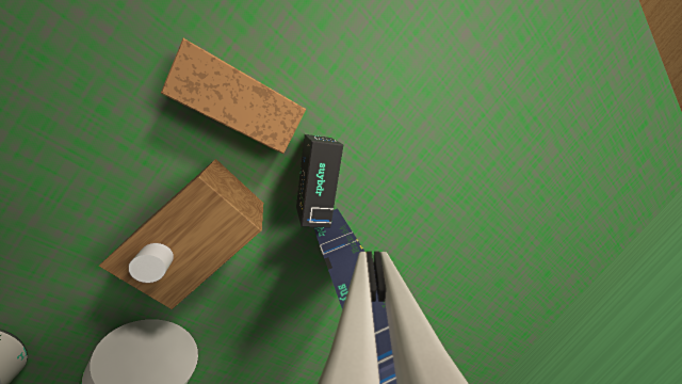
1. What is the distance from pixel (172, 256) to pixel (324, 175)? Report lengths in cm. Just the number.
10
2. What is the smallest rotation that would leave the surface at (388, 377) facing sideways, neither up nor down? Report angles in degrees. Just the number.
90
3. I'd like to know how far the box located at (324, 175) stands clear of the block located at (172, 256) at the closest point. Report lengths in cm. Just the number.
3
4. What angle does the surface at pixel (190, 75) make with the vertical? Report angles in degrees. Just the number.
90
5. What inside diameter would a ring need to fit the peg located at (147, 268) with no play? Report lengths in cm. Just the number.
2
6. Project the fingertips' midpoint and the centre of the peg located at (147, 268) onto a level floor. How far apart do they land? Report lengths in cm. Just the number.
11
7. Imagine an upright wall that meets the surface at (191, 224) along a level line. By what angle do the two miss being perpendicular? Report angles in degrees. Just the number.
0
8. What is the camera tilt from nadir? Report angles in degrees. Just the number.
23
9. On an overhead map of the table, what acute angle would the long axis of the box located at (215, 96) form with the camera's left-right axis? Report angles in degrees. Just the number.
30
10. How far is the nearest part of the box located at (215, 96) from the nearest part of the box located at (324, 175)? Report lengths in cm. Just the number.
1
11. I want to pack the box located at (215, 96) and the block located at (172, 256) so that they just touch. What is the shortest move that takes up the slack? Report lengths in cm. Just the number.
3
